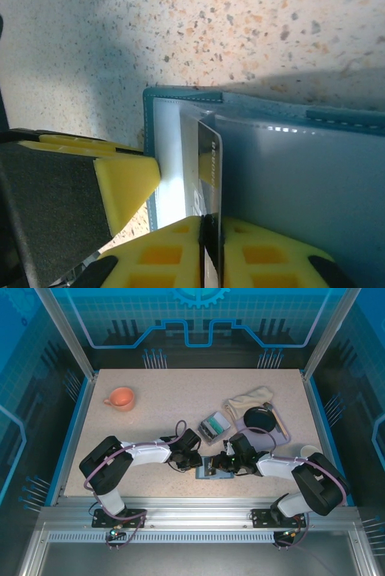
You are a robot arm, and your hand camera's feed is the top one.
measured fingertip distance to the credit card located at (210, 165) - 27 millimeters
